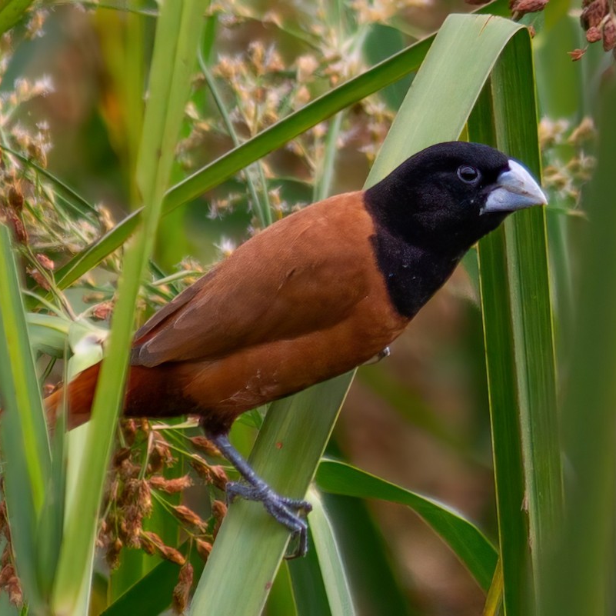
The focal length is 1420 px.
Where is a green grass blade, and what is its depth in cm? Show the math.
Location: (252, 151)
Edge pixels: (58, 273), (429, 41)
Apparent size = √((429 − 58)² + (273 − 41)²) = 438 px
Physical size ≈ 10.6 cm
Distance from the camera = focal length × physical size ÷ apparent size = 1420 × 10.6 ÷ 438 = 34.4 cm
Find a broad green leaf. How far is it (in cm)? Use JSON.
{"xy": [18, 417], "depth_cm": 26.1}
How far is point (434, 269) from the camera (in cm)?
39.6
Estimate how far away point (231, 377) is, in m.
0.382
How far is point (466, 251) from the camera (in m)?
0.401
